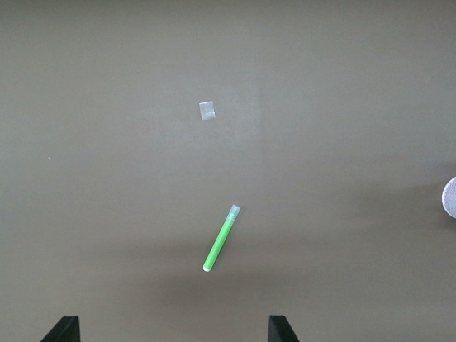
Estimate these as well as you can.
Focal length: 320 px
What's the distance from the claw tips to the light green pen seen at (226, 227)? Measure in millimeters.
414
